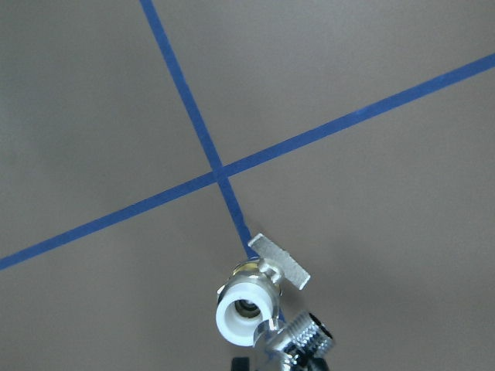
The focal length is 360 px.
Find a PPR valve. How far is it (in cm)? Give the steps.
Position in the image: (248, 301)
Edges: (219, 331), (286, 252)
Size in pixels = √((286 - 219)² + (331 - 252)²) = 104 px
Physical size ≈ 6.9 cm
Distance from the camera = focal length × physical size / size in pixels = 360 × 6.9 / 104 = 23.9 cm
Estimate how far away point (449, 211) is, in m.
0.280
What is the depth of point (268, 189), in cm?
30.1
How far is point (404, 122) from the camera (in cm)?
28.3
